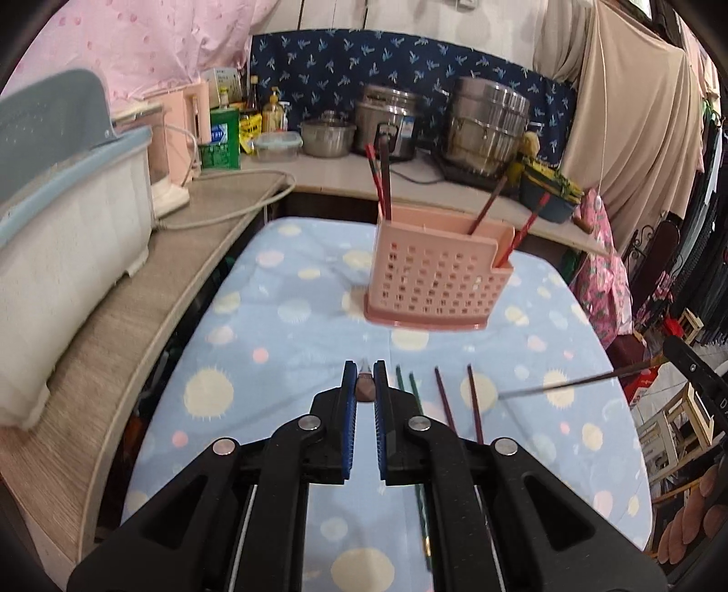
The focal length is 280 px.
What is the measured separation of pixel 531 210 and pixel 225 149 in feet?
3.096

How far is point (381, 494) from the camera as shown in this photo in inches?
8.36

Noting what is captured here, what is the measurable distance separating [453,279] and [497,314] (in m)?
0.148

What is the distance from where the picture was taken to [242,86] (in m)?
0.868

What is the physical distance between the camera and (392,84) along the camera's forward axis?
0.892 m

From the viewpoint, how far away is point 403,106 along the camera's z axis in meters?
0.756

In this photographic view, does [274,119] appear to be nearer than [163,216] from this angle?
No

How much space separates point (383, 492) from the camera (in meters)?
0.214

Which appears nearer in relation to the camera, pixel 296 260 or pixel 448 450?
pixel 448 450

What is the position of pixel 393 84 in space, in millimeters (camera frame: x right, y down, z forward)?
(114, -850, 892)

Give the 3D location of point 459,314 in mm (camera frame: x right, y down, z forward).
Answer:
(128, 26, 366)

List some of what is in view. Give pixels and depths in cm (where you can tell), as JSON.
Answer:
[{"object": "pink perforated utensil holder", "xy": [434, 280], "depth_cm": 32.6}, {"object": "brown chopstick", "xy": [365, 387]}, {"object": "pink appliance", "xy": [182, 132]}, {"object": "counter", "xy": [191, 246], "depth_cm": 35.3}]

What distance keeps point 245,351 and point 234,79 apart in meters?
1.124

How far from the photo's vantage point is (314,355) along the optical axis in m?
0.323

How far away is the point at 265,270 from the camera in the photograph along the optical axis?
42.5 centimetres

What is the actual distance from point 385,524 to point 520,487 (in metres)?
0.218

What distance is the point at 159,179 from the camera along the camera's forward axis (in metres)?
0.402

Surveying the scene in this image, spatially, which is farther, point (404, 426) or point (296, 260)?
point (296, 260)
